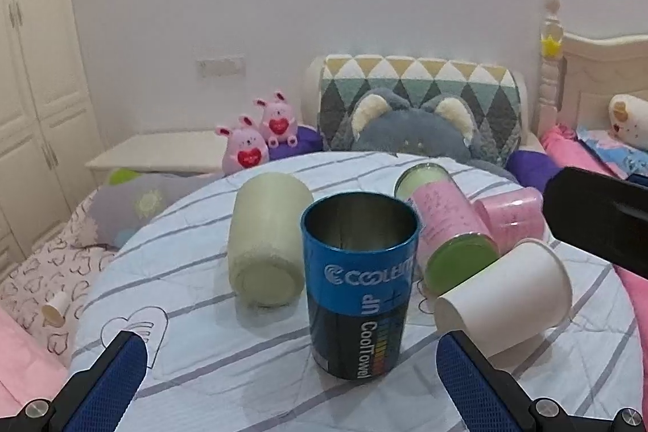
### Suppose a hand passes sideways just in front of the lens, blocking the blue metal cup near [358, 237] earlier than the white cup near [523, 296]. From which side, right or left, did it enter?
left

### Rotate this picture by 180°. Which side is the blue metal cup near [358, 237] on relative to the white cup near [523, 296], right or left?
right

